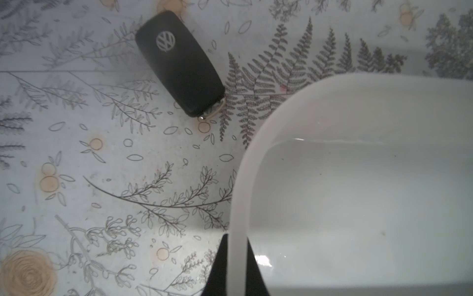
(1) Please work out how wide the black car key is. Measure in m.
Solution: 0.033
